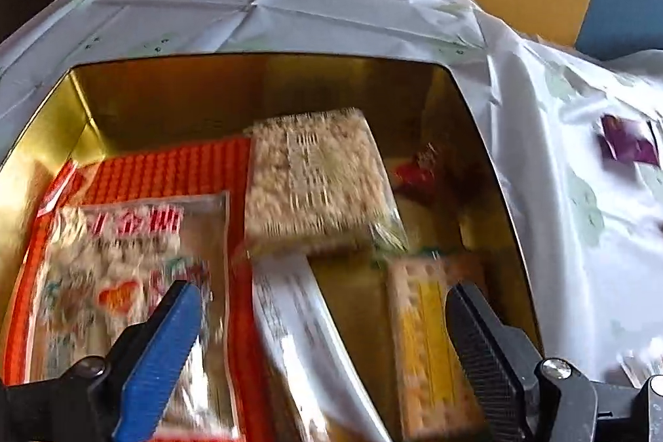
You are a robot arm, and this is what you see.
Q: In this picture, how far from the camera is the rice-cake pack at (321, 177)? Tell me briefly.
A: I'd estimate 21.5 cm.
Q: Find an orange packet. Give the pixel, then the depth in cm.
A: (144, 244), 20.3 cm
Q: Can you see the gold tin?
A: Yes.
